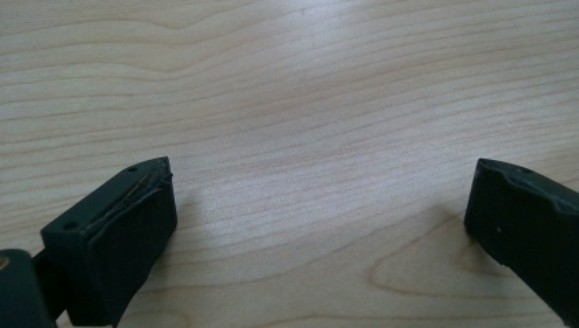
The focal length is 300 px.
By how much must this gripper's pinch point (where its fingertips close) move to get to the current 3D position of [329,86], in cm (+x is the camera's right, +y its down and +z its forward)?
(0.6, -3.3, 0.6)

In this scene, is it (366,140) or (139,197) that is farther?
(366,140)

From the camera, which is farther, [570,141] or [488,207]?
[570,141]

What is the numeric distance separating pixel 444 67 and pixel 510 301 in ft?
0.29

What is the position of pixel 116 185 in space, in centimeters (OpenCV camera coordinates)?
(-3.9, 0.5, 6.7)

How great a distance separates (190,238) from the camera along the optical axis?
0.09 m

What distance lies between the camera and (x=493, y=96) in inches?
4.54

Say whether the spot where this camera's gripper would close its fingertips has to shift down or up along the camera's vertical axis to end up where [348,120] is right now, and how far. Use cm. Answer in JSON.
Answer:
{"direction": "up", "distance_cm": 1.8}

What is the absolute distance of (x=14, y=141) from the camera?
0.359 feet

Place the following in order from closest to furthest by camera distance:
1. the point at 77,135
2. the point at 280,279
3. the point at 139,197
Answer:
the point at 139,197
the point at 280,279
the point at 77,135

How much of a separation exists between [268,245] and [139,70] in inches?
3.54

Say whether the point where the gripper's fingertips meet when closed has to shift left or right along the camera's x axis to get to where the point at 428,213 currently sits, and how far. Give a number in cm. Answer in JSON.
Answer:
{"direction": "right", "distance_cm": 3.5}

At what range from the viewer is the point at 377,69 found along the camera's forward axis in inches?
4.78

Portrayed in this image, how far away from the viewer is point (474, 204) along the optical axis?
8.1 cm

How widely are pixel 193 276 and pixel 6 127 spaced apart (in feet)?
0.31

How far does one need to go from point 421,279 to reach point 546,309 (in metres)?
0.04

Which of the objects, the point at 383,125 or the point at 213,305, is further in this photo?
the point at 383,125

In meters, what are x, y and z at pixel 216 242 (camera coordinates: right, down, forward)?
(-0.023, 0.025, 0.094)

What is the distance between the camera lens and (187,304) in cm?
8.6

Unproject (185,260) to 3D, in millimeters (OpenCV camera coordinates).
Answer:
(-32, 30, 92)

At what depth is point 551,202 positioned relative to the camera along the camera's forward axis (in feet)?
0.20

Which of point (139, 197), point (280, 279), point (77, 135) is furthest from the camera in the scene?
point (77, 135)

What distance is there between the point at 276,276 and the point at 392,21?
0.390 feet

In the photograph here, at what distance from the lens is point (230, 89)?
11.8cm

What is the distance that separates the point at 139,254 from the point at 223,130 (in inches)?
2.14

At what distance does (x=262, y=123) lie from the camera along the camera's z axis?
11.1 cm

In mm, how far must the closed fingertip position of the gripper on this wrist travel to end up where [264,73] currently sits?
45
